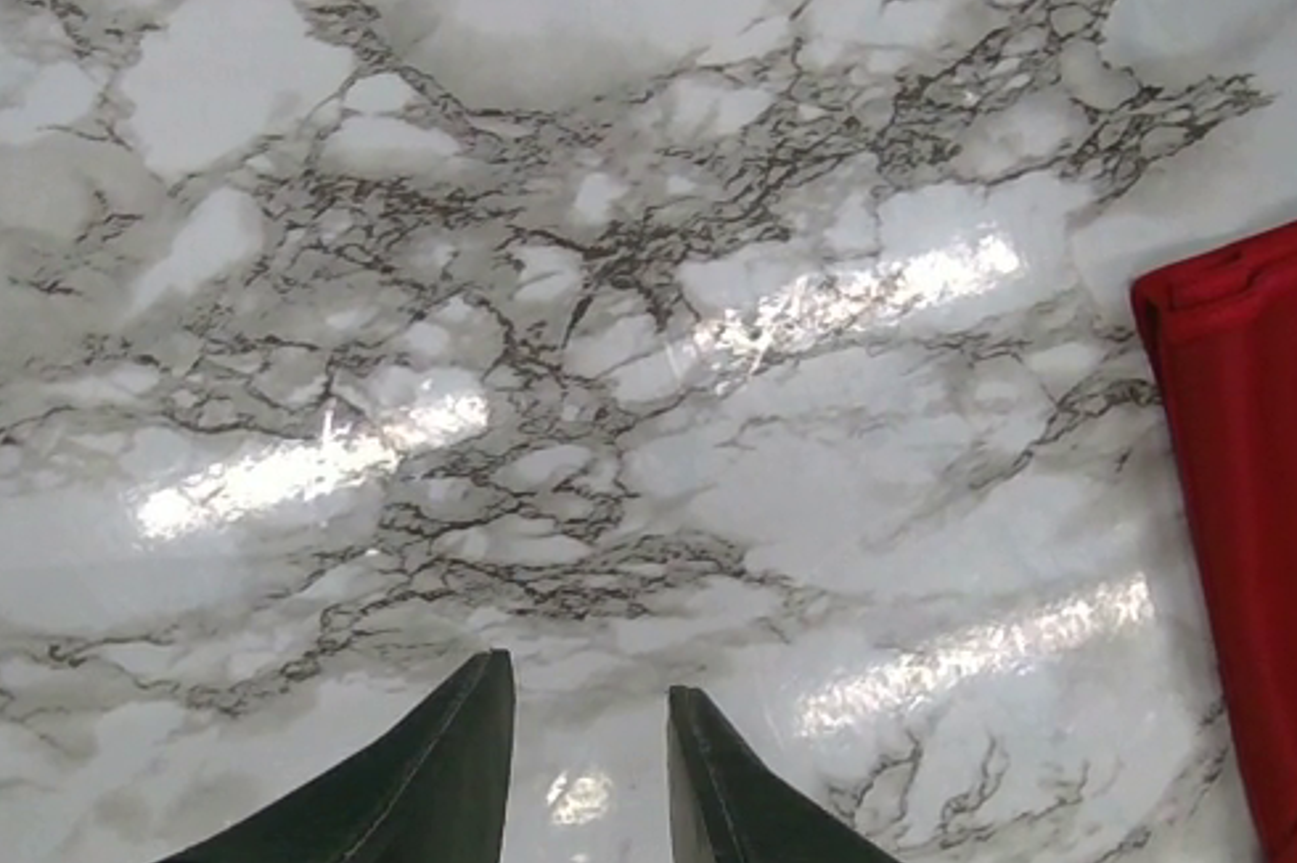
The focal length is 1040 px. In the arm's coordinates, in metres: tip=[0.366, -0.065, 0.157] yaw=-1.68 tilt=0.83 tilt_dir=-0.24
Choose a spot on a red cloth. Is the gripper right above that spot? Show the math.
Red cloth: at (1274, 334)
Where the gripper would land: (522, 620)
Offset right in the picture ~ 0.208 m
Offset up in the picture ~ 0.079 m
Picture right, in the arm's axes = (cos(yaw), sin(yaw)) = (cos(-1.68), sin(-1.68)) = (-0.109, -0.994)
Picture up, in the arm's axes = (-sin(yaw), cos(yaw)) = (0.994, -0.109)
Move = offset right * picture right + offset up * picture up = 0.208 * (-0.109, -0.994) + 0.079 * (0.994, -0.109) = (0.056, -0.215) m
Target = tip + move = (0.366, -0.065) + (0.056, -0.215) = (0.422, -0.280) m
Distance to move = sqrt(0.056**2 + (-0.215)**2) = 0.222 m
Lined up (within 0.02 m)? 0.222 >= 0.02, so no
